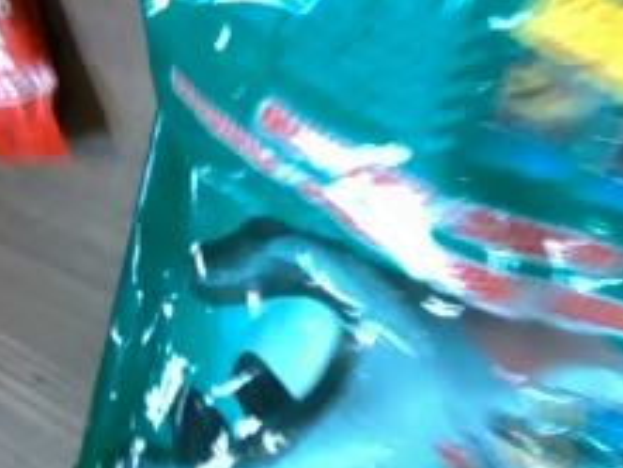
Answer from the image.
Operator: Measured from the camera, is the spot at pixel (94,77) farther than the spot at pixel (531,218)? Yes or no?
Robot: Yes
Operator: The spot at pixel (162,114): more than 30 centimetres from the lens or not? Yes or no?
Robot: No
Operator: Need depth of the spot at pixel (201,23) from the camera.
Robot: About 16.7 centimetres
